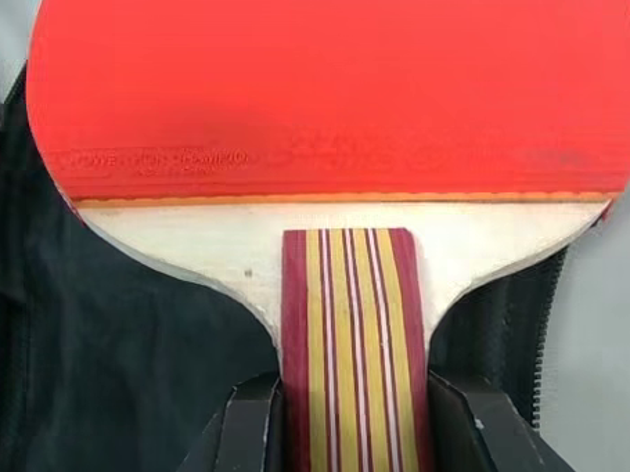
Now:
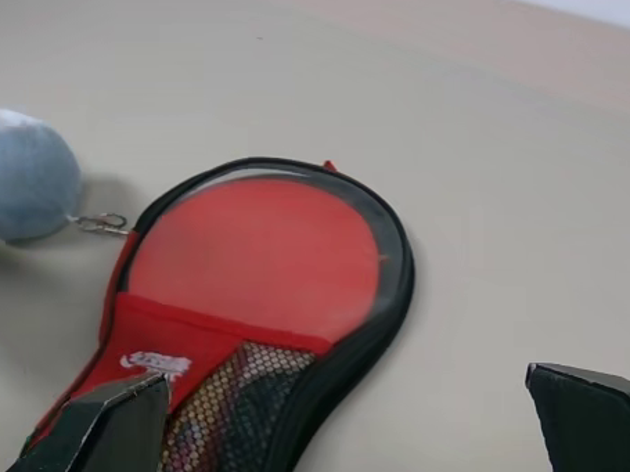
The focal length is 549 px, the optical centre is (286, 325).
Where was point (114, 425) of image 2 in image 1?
on the gripper
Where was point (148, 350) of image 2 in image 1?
hidden
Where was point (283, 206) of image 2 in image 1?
out of view
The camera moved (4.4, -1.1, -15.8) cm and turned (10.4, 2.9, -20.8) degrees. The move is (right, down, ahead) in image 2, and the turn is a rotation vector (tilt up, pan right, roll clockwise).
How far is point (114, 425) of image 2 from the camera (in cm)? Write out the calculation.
Match in image 1: it moves with the camera, so can't triangulate
Depth by eye ≈ 7.6 cm
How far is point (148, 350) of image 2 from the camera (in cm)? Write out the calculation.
Match in image 1: hidden, so can't triangulate
Depth by eye ≈ 28.4 cm
